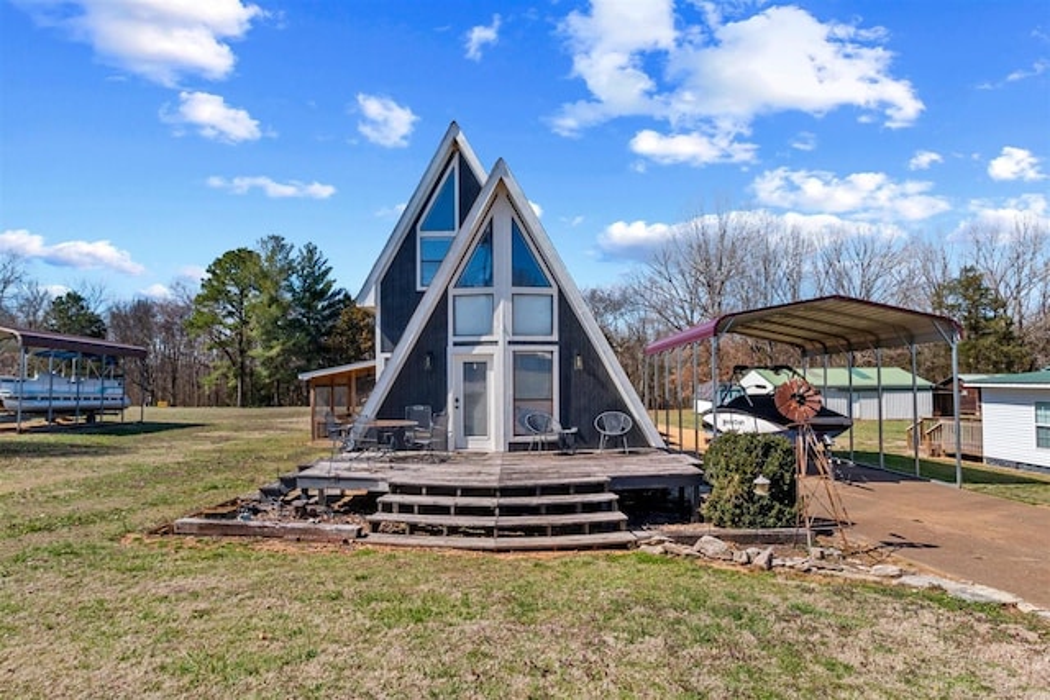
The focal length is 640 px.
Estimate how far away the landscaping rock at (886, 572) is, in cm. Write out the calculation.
Endpoints: (869, 571), (903, 571)
Actual size ~ 33.5 cm
Apparent size = 903 - 869 = 34 px
Distance from the camera = focal length * actual size / apparent size = 640 * 33.5 / 34 = 630.6 cm
